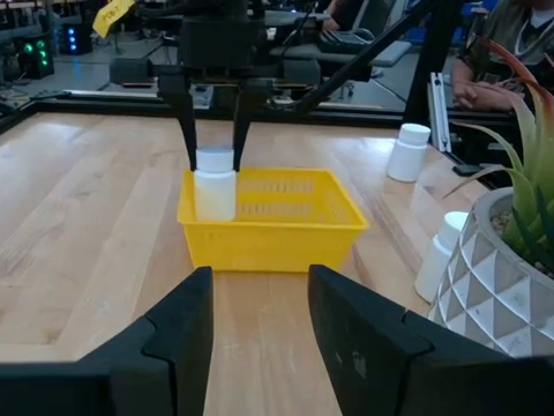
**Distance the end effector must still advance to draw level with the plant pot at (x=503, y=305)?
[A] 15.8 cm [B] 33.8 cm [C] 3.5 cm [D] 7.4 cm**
C

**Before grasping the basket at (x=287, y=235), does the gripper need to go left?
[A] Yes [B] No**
B

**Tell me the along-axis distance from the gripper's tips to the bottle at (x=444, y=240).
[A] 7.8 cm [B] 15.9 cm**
B

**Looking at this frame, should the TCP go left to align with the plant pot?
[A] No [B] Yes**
A

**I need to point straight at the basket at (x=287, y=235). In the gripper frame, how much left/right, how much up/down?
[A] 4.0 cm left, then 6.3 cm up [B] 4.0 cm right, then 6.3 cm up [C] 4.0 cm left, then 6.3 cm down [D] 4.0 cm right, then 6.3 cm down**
D

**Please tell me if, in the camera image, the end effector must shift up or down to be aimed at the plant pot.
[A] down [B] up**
A

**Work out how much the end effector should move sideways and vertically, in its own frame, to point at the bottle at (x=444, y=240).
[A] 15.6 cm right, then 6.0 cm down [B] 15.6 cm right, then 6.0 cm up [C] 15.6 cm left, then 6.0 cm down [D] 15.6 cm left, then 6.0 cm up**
A

